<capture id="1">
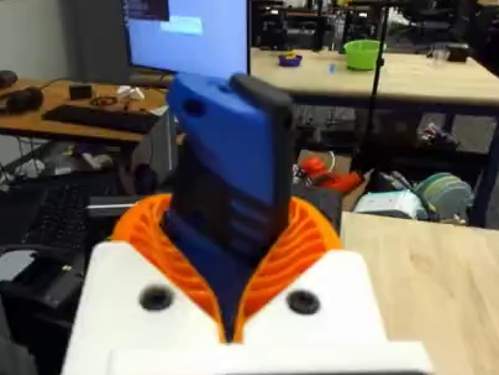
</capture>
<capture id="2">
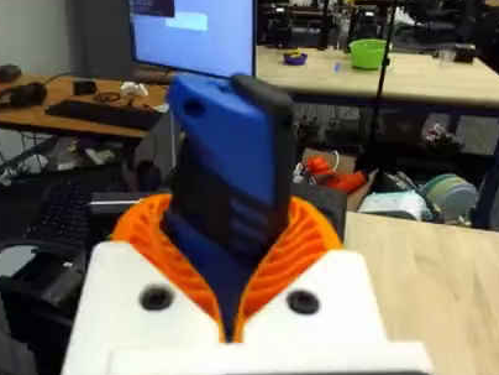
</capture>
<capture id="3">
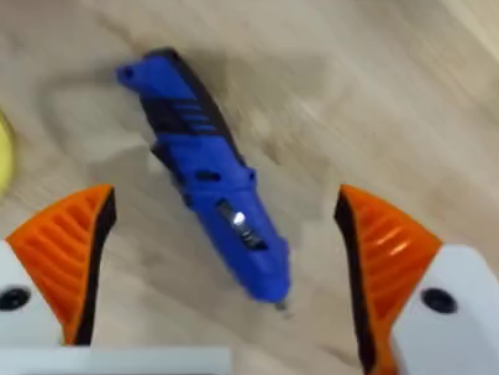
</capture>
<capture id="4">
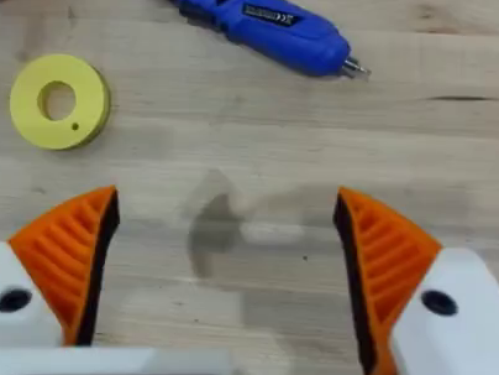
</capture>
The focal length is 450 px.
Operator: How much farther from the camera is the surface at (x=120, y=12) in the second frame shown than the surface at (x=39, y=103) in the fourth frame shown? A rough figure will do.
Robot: 8 ft
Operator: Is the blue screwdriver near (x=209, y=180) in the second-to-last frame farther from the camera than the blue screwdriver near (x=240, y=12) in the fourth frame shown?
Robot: no
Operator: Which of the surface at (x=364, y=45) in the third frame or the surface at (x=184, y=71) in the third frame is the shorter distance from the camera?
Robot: the surface at (x=184, y=71) in the third frame
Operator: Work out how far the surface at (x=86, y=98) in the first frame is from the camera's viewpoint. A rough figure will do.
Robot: 6 ft
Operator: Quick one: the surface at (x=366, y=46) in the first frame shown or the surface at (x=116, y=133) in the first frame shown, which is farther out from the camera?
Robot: the surface at (x=366, y=46) in the first frame shown
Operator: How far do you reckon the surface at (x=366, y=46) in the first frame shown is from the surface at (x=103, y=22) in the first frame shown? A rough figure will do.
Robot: 5 ft
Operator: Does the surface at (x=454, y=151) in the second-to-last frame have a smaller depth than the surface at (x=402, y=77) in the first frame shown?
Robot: yes
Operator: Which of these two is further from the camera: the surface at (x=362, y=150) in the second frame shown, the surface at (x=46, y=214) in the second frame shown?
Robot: the surface at (x=362, y=150) in the second frame shown
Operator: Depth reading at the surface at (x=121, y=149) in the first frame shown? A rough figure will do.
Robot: 4 ft
